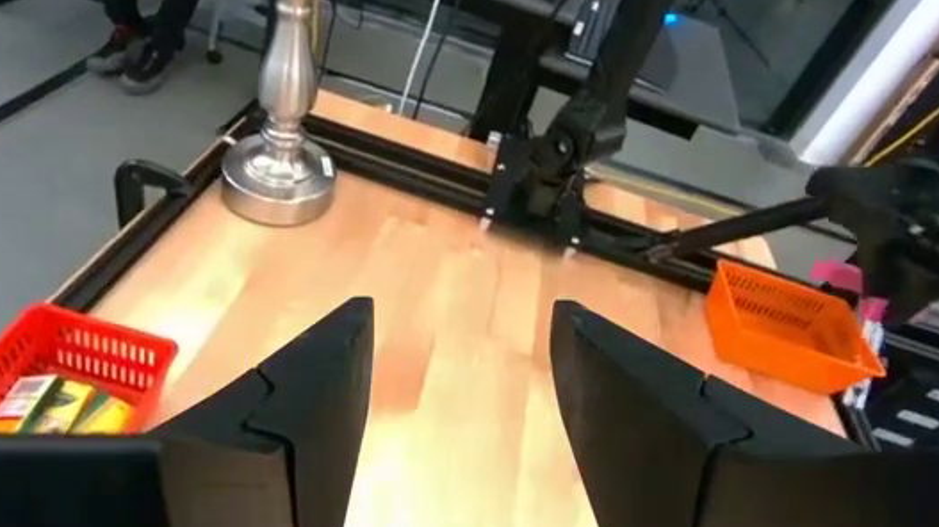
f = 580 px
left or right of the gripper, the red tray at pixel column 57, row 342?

Left.

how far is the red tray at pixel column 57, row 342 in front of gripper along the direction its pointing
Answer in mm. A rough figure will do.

Approx. 276 mm.

